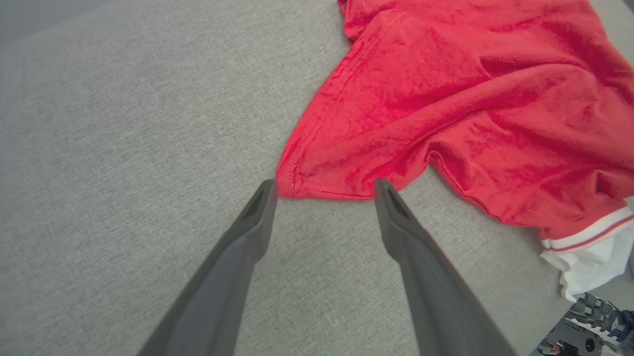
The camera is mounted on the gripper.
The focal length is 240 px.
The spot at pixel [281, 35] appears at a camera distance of 20 centimetres.
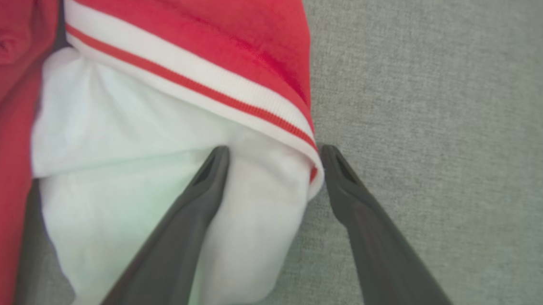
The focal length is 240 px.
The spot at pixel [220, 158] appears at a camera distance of 10 centimetres.
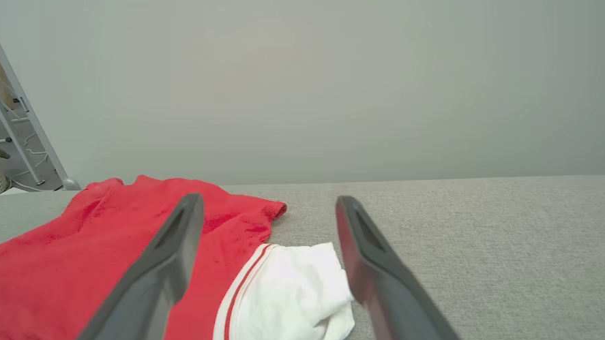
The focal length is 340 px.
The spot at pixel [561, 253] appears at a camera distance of 28 centimetres.
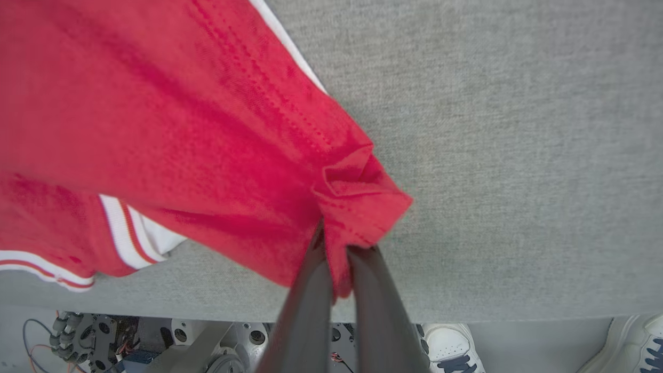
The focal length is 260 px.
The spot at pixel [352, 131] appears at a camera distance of 10 centimetres.
